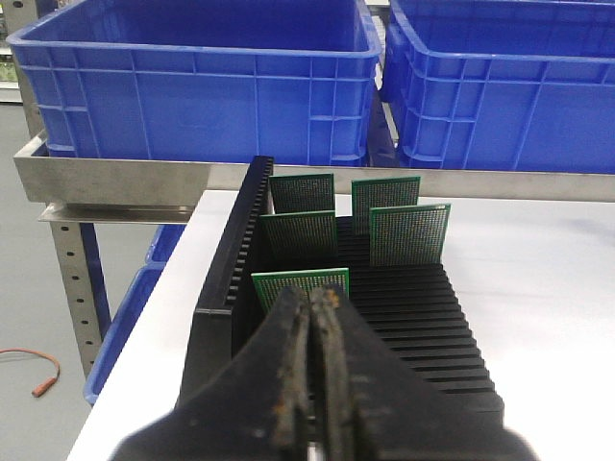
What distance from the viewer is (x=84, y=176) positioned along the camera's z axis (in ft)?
1.95

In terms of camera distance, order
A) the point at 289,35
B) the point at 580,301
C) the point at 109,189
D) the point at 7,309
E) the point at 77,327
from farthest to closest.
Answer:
1. the point at 7,309
2. the point at 77,327
3. the point at 289,35
4. the point at 109,189
5. the point at 580,301

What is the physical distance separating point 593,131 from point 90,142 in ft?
2.00

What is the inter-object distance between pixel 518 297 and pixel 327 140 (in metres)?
0.28

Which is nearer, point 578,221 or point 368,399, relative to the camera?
point 368,399

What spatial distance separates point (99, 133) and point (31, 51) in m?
0.11

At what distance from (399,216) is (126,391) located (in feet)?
0.76

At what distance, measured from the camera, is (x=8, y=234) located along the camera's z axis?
1.81 m

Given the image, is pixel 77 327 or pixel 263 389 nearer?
pixel 263 389

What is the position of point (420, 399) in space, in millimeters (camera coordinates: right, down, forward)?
(16, 26, 66)

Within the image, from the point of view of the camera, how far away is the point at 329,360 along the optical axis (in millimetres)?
87

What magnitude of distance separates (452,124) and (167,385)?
1.398ft

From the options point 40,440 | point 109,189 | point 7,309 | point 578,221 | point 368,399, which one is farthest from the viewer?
point 7,309

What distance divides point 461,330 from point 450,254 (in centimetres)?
16.9

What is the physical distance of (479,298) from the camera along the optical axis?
1.405 feet

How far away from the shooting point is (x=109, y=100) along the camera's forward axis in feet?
1.81

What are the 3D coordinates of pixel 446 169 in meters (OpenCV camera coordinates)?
(0.175, -0.052, 0.599)

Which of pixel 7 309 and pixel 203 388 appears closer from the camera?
pixel 203 388

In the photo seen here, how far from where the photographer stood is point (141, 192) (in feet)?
2.00

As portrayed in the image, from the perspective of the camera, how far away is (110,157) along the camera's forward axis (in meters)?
0.59

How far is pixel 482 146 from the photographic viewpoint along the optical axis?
590 mm

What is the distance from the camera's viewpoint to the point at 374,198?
1.382ft

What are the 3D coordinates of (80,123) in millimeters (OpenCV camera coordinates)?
(-271, -104, 568)
